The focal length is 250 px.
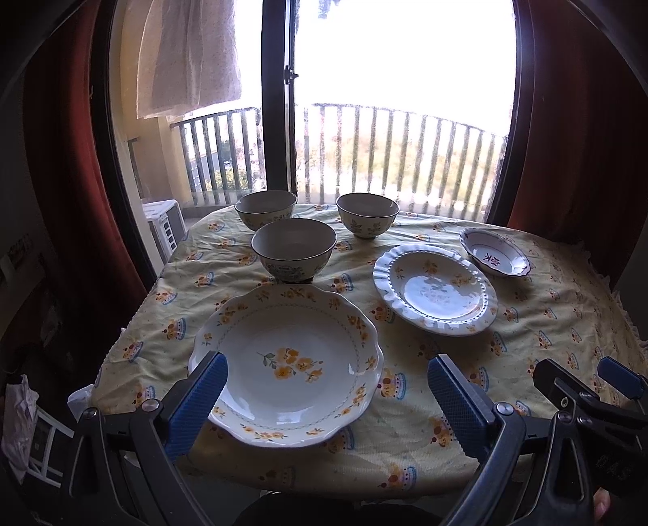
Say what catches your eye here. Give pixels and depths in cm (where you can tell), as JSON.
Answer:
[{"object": "small blue-rimmed dish", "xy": [494, 252], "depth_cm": 47.0}, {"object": "beaded-rim plate", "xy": [435, 291], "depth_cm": 36.9}, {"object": "railing", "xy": [405, 150], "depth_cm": 68.4}, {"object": "large scalloped plate", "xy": [286, 370], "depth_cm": 26.6}, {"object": "glass balcony door", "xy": [280, 101]}]

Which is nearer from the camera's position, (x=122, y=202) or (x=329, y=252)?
(x=329, y=252)

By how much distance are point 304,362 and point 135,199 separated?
1.220 metres

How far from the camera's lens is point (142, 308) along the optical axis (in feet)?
1.072

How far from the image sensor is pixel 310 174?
767 millimetres

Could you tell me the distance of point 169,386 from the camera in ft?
0.784

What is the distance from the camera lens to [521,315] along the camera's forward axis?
1.090 ft

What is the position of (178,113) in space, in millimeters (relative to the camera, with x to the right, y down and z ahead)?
(-777, -887, 910)

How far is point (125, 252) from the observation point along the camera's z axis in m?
0.734

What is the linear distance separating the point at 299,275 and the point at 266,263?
0.048 meters

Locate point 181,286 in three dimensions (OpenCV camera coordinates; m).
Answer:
(-0.247, 0.007, 0.375)

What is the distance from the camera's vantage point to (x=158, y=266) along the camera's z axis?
1169 millimetres

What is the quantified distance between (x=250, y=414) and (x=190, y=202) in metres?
2.694

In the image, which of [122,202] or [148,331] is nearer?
[148,331]

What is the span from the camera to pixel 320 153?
71.8 centimetres

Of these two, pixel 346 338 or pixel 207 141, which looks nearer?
pixel 346 338

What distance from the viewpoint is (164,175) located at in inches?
74.17

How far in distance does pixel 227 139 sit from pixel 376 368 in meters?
2.357
